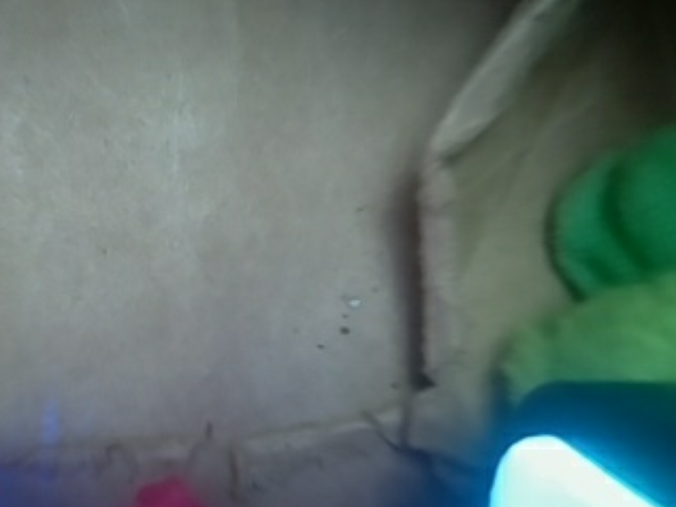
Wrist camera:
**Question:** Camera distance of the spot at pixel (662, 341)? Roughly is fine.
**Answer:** 0.08 m.

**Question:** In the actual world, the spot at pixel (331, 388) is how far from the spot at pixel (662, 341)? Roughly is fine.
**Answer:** 0.04 m.

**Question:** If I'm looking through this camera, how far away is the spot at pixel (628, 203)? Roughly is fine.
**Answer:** 0.09 m.

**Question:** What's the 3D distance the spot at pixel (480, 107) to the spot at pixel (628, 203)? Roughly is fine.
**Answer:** 0.02 m.

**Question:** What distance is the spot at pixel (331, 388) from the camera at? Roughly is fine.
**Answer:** 0.09 m.

